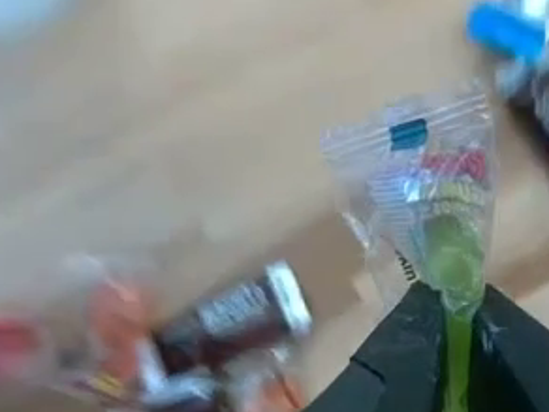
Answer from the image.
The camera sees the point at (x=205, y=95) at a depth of 29.5 cm.
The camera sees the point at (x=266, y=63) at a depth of 28.9 cm.
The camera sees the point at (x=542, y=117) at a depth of 25.6 cm.
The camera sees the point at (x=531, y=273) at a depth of 26.4 cm.
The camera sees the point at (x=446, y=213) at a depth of 10.7 cm.
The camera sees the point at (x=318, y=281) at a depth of 28.3 cm.
